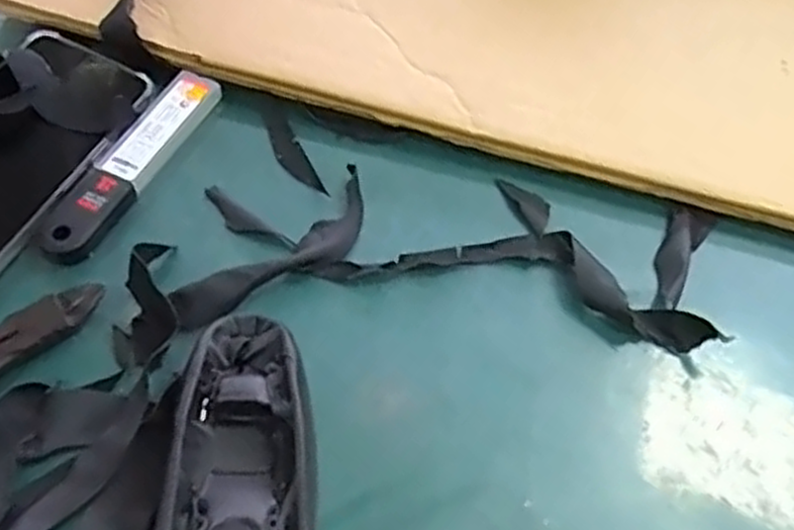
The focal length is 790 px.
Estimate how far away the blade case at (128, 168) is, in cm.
40.3
